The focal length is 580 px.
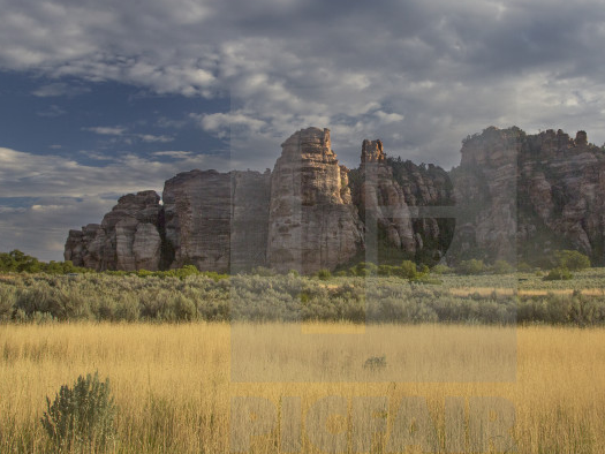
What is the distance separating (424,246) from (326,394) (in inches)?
366

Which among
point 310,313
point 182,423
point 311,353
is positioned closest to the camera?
point 182,423

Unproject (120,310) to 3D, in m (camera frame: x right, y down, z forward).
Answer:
(-4.67, 2.19, 16.00)

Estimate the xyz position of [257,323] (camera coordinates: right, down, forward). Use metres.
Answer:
(-1.03, 2.39, 14.68)

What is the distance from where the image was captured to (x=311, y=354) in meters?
9.89

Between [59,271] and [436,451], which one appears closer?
[436,451]

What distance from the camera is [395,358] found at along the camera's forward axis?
926 cm

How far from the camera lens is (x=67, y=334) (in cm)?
1156

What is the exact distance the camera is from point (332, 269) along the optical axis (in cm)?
1766

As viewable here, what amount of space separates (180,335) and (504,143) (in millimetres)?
7448

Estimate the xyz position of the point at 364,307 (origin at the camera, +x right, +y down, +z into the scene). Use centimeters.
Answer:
(184, 229, 1644)

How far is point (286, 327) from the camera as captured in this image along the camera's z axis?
13.5m

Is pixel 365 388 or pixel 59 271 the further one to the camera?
pixel 59 271

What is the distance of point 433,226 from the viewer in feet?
40.1

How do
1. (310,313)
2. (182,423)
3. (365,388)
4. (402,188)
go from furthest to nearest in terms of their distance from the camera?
(310,313)
(402,188)
(365,388)
(182,423)

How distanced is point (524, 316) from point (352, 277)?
575 centimetres

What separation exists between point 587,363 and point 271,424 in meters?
5.62

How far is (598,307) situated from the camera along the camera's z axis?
1647 cm

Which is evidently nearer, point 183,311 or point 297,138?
point 297,138

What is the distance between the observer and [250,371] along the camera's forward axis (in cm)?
830

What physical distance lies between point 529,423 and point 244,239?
9.01 metres

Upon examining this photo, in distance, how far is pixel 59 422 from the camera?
514cm

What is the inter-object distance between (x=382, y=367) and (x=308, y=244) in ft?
18.5
